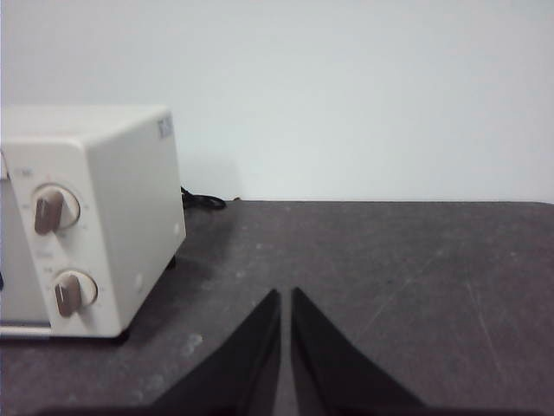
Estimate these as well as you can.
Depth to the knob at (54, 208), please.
I'd say 290 millimeters.
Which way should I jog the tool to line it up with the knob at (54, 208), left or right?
Easy: left.
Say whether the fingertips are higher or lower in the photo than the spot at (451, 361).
The fingertips are higher in the photo.
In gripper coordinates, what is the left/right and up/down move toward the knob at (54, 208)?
You'd move 170 millimeters to the left and 34 millimeters down.
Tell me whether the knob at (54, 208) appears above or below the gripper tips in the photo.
The knob at (54, 208) appears above the gripper tips in the photo.
